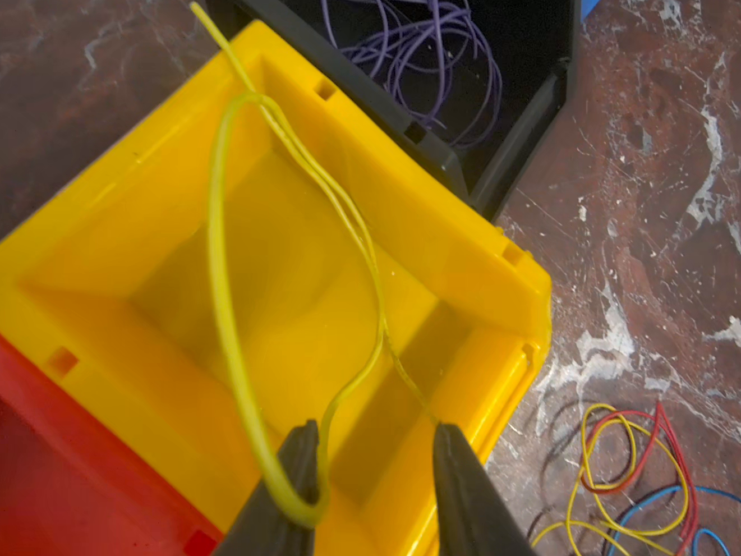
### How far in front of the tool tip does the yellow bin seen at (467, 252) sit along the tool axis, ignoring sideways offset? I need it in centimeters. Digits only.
6.4

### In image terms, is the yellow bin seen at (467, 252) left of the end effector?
no

